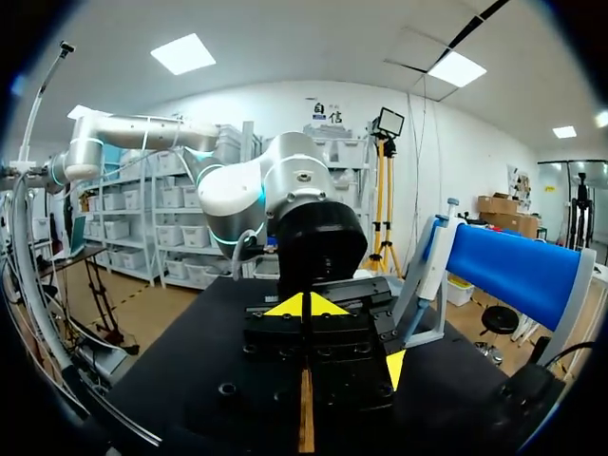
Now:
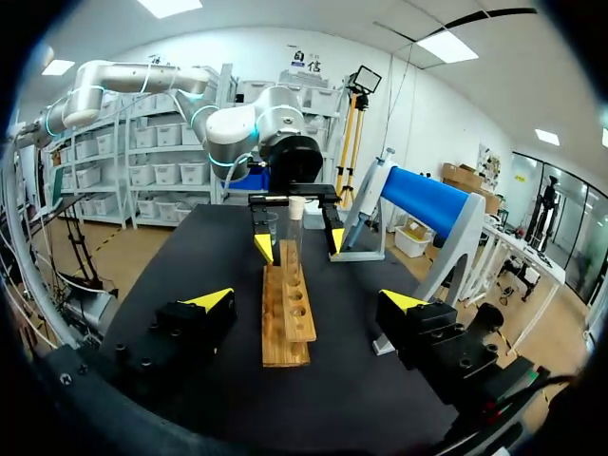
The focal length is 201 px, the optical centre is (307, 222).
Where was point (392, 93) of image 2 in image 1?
[416, 133]
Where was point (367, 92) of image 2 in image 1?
[392, 136]
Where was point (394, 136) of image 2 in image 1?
[426, 179]
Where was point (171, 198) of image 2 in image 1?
[201, 260]
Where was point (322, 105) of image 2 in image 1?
[350, 158]
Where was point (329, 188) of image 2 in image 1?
[378, 285]
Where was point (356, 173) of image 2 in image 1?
[394, 226]
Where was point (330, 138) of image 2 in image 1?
[362, 192]
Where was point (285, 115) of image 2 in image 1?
[300, 168]
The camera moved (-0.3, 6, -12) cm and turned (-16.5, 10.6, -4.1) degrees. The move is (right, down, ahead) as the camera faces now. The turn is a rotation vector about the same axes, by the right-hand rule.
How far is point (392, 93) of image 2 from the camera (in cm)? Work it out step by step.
In image 1: (416, 133)
Lens distortion: too large to triangulate
Depth by eye: about 219.0 cm
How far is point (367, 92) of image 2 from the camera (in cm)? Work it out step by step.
In image 1: (392, 136)
Lens distortion: too large to triangulate
Depth by eye: about 160.7 cm
